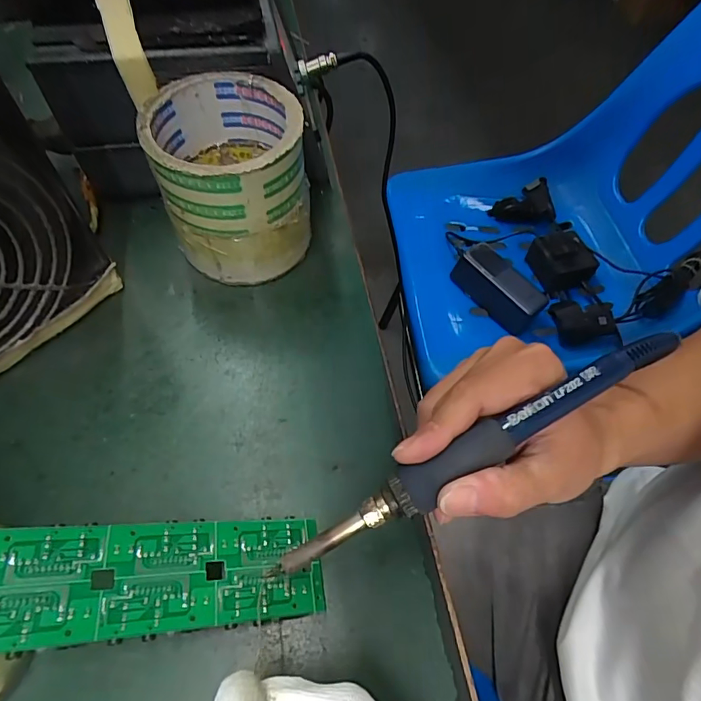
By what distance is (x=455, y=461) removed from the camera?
0.204 m

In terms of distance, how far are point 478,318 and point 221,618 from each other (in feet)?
1.796

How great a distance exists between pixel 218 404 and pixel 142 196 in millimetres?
171

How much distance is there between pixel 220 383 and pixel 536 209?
0.666 metres

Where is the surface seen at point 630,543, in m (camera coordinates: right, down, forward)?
(0.201, 0.138, 0.338)

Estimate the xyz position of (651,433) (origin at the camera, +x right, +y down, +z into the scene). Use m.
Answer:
(0.173, 0.048, 0.270)

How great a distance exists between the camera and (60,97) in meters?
0.273

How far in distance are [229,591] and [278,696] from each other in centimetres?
6.1

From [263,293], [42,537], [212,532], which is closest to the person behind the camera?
[42,537]

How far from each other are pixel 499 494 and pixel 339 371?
0.399 feet

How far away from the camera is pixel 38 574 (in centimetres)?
17.6

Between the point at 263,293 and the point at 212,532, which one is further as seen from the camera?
the point at 263,293

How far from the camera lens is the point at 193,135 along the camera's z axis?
0.291 meters

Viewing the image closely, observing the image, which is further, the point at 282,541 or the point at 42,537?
the point at 282,541

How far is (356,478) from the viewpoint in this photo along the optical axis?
0.810 feet

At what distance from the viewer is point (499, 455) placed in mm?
204

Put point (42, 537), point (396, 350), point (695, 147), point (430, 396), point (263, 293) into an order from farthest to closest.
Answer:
point (396, 350) → point (695, 147) → point (263, 293) → point (430, 396) → point (42, 537)

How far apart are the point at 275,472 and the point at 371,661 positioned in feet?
0.319

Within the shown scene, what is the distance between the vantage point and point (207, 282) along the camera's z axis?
0.308m

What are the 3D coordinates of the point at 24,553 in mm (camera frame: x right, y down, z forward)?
(-124, 77, 178)

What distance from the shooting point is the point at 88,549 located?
18.8 centimetres

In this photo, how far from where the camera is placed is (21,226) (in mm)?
231
